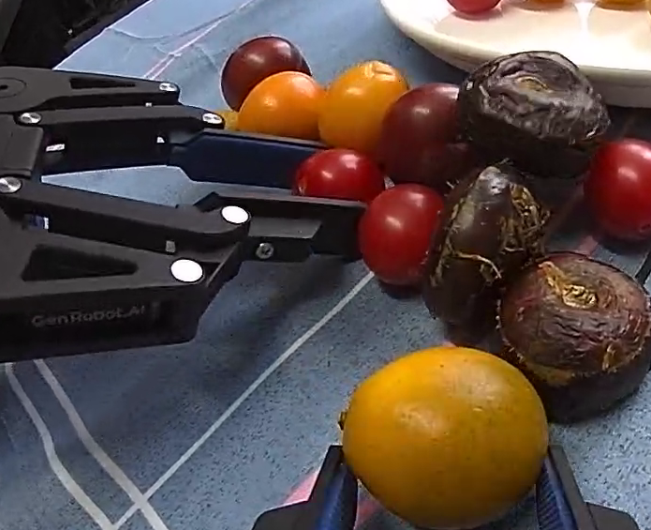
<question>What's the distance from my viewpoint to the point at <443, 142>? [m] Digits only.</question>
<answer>0.168</answer>
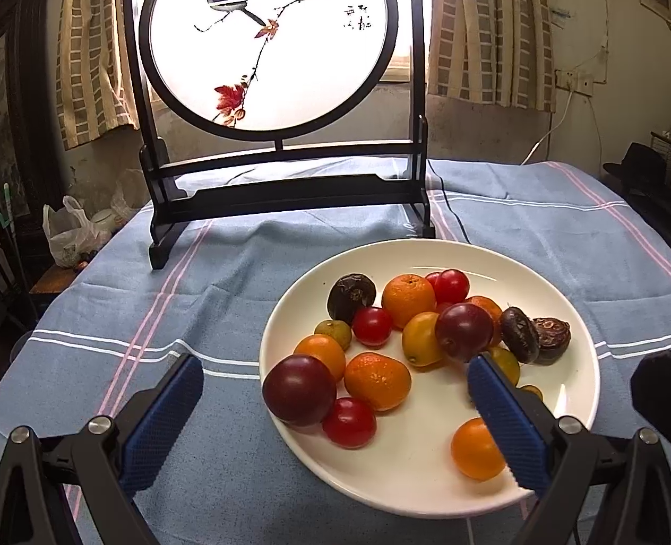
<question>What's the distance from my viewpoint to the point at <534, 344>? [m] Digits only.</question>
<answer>0.186</answer>
